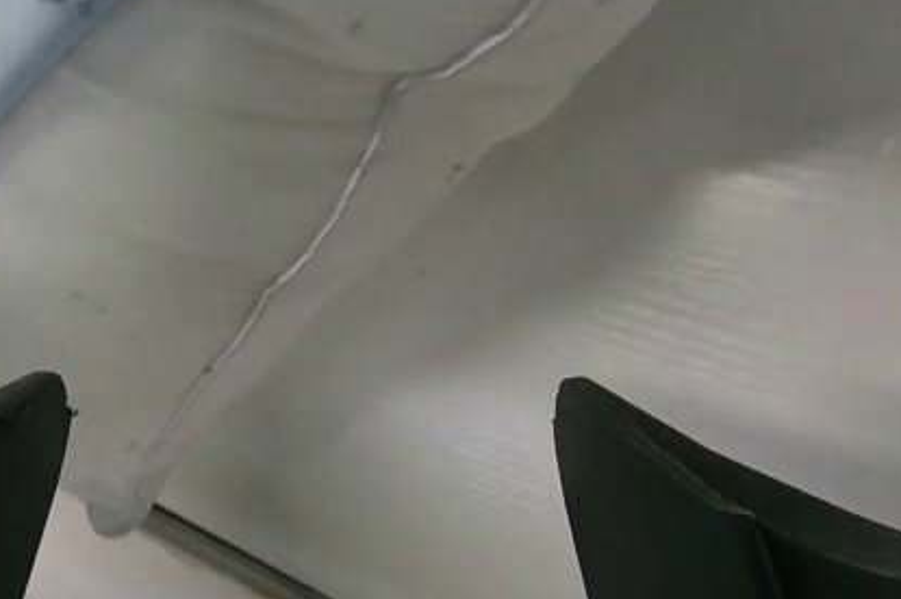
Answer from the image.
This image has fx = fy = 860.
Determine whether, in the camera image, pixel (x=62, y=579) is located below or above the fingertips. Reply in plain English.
Pixel (x=62, y=579) appears below the fingertips in the camera image.
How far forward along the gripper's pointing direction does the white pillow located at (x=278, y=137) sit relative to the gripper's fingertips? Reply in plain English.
Roughly 1.8 inches ahead of the tips.
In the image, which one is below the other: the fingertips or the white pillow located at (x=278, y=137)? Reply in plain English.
The fingertips appear below the white pillow located at (x=278, y=137) in the image.
